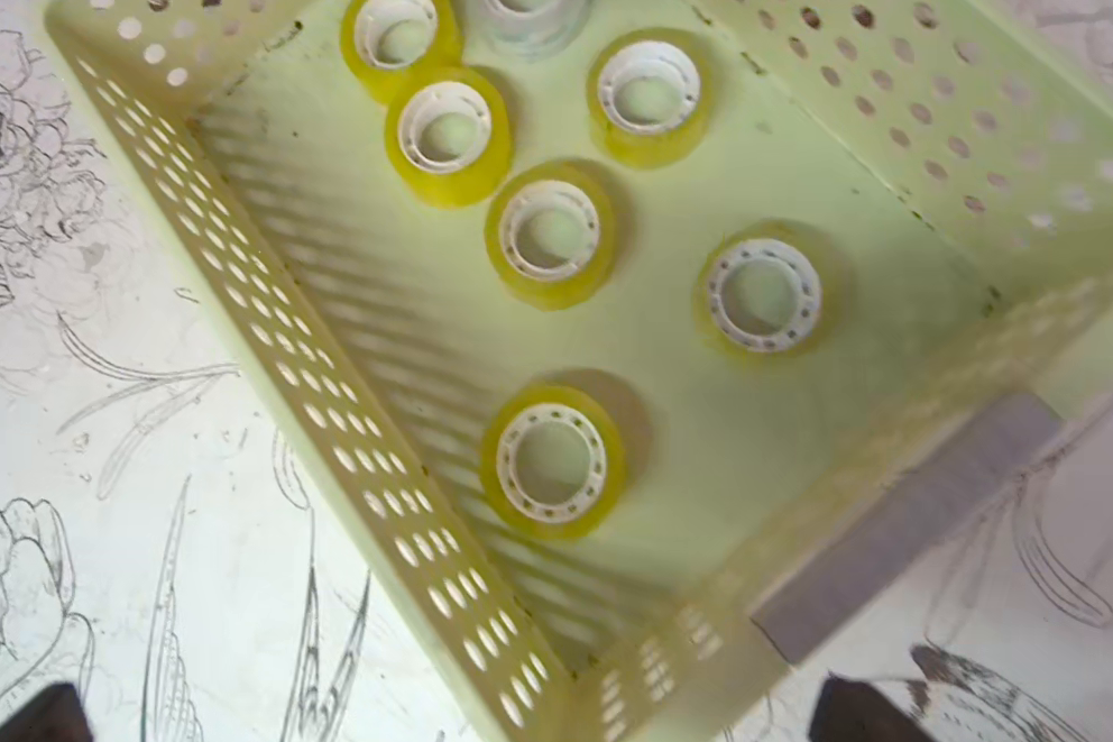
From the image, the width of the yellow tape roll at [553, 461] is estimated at 47 mm.
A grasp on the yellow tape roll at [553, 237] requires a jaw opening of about 47 mm.
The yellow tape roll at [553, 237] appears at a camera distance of 289 mm.
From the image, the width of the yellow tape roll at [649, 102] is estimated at 43 mm.
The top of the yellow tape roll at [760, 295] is 17 mm above the table.
